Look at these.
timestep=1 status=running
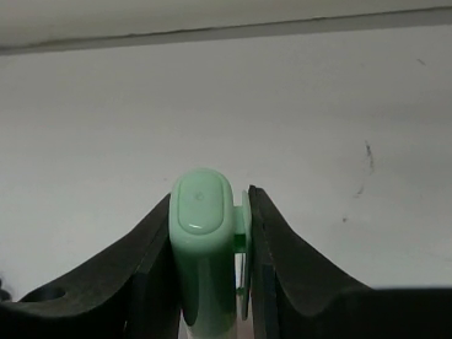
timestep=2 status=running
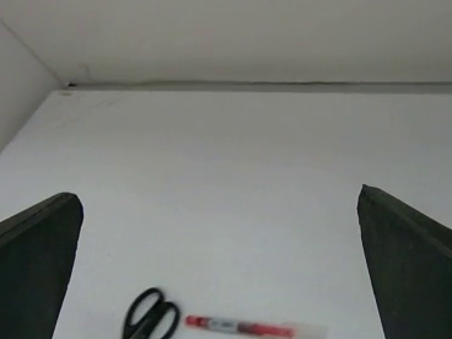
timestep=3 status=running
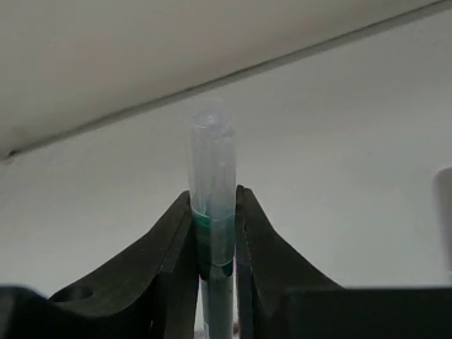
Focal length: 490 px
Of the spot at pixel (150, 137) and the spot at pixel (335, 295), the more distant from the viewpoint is the spot at pixel (150, 137).
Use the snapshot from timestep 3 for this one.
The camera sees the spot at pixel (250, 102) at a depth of 56.9 centimeters.
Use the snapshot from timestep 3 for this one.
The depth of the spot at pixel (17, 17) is 60.7 centimeters.
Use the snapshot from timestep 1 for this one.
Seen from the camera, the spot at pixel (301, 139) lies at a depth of 37.9 centimeters.
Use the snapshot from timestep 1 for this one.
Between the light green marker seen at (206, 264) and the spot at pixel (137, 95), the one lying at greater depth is the spot at pixel (137, 95).
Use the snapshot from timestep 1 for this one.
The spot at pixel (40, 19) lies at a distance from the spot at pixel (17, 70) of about 8.6 centimeters.
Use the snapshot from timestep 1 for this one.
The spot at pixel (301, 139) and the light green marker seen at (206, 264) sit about 28.0 centimeters from each other.
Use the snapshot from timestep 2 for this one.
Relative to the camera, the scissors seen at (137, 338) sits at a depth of 49.3 centimeters.
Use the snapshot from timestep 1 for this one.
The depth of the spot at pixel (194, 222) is 11.1 centimeters.
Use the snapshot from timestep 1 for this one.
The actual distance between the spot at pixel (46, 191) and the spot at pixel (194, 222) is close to 44.8 centimeters.
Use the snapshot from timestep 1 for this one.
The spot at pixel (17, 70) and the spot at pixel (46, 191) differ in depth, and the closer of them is the spot at pixel (46, 191).
